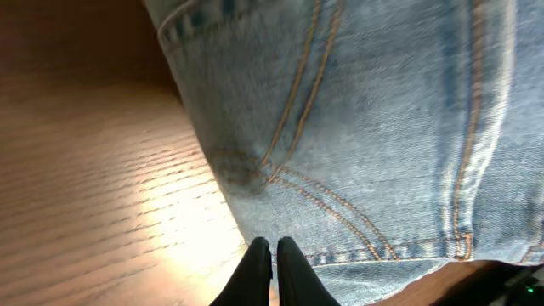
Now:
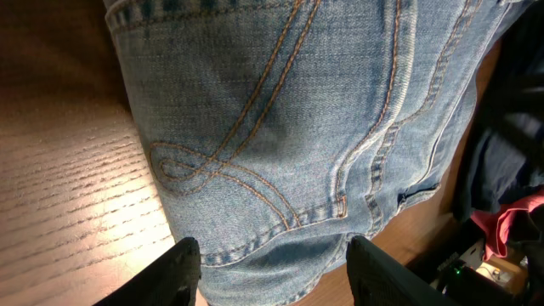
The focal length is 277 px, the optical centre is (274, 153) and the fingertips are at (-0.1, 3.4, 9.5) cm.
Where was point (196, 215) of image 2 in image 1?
[259, 217]
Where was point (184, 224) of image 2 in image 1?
[250, 225]
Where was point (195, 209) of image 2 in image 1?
[258, 211]
